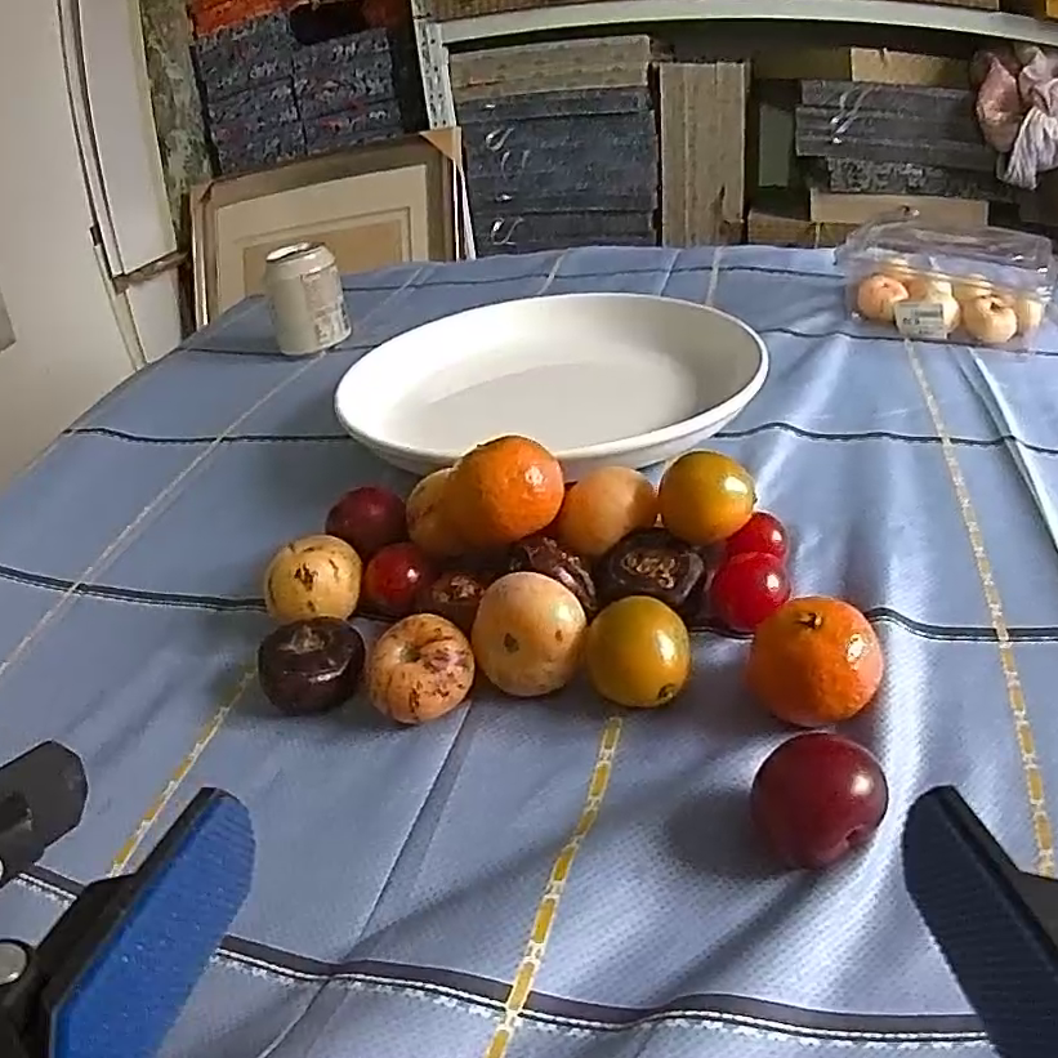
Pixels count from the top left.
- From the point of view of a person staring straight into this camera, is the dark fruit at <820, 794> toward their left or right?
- left
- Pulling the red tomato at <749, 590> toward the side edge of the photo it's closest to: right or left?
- right
